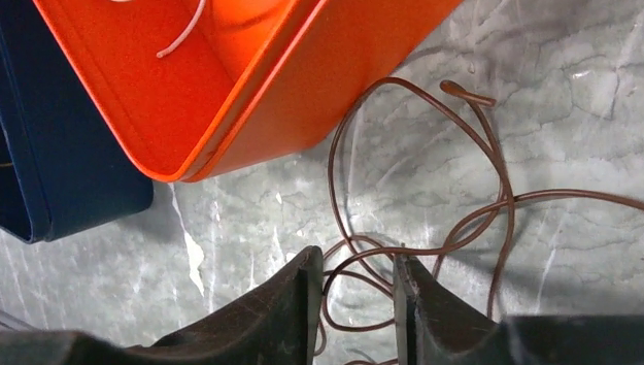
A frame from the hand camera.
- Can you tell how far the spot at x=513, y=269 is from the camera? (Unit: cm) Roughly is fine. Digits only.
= 13
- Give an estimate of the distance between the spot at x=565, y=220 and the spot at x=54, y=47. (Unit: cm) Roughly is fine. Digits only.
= 22
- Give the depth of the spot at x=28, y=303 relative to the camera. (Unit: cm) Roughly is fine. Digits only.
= 52
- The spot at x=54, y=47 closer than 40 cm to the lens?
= Yes
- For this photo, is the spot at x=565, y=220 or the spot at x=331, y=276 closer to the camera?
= spot at x=565, y=220
